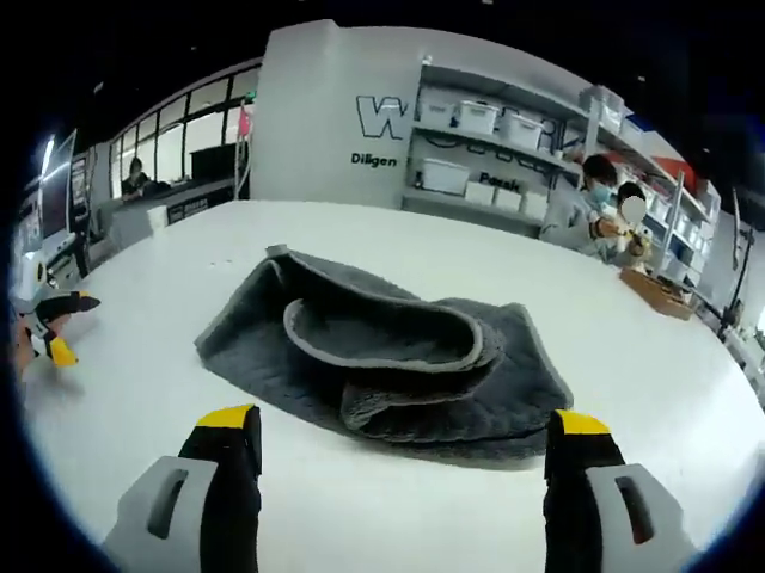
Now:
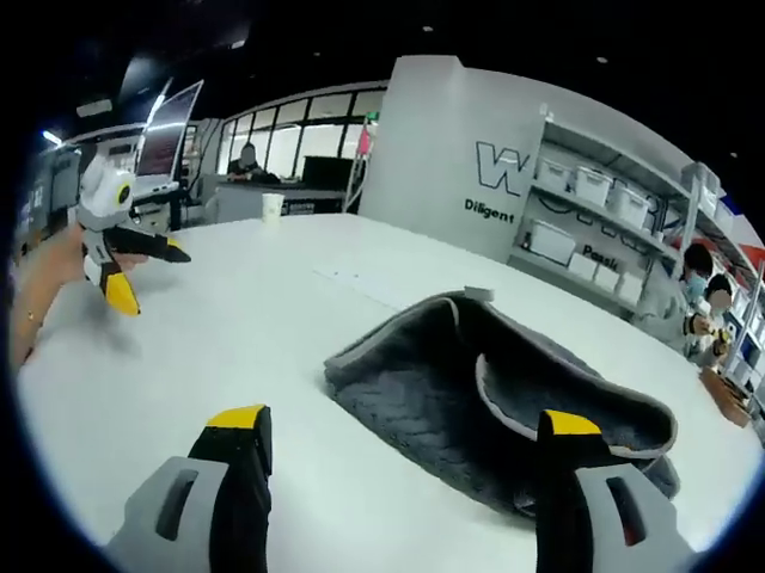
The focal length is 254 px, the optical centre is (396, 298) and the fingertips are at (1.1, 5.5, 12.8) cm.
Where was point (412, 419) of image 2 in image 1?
[262, 368]
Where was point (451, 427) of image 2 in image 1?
[292, 368]
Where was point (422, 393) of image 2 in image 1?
[270, 345]
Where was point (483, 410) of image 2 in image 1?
[295, 346]
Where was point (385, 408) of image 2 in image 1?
[243, 365]
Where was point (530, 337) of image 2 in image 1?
[329, 274]
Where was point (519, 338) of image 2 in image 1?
[323, 276]
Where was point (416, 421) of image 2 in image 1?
[264, 370]
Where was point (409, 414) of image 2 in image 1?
[259, 365]
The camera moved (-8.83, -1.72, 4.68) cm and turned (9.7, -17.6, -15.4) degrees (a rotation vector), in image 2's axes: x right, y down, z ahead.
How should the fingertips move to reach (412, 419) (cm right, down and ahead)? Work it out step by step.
In image 1: (262, 368)
Lens distortion: too large to triangulate
Depth by eye ≈ 17.6 cm
Right of the camera ≈ 1.3 cm
Down from the camera ≈ 9.2 cm
From the fingertips = (right, down, depth) - fingertips = (1.3, 9.2, 17.6) - (1.1, 5.5, 12.8) = (0.2, 3.7, 4.8) cm
Between the fingers? no
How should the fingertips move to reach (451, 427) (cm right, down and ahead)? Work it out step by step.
In image 1: (292, 368)
Lens distortion: too large to triangulate
Depth by eye ≈ 17.2 cm
Right of the camera ≈ 4.2 cm
Down from the camera ≈ 9.9 cm
From the fingertips = (right, down, depth) - fingertips = (4.2, 9.9, 17.2) - (1.1, 5.5, 12.8) = (3.1, 4.4, 4.4) cm
Between the fingers? no
